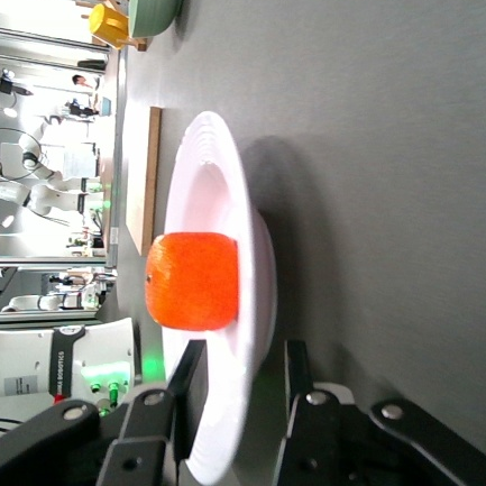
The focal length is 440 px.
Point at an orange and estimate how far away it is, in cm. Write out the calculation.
Pixel: (191, 267)
Endpoints: (192, 232), (192, 330)
Span in pixels = 330 - 232 = 98 px
Actual span ≈ 6.1 cm
Depth = focal length · actual span / span in pixels = 440 · 6.1 / 98 = 27.4 cm
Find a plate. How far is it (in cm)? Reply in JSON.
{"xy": [209, 200], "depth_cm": 31.3}
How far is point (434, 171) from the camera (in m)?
0.136
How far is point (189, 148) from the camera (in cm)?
30.7
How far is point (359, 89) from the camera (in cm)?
17.5
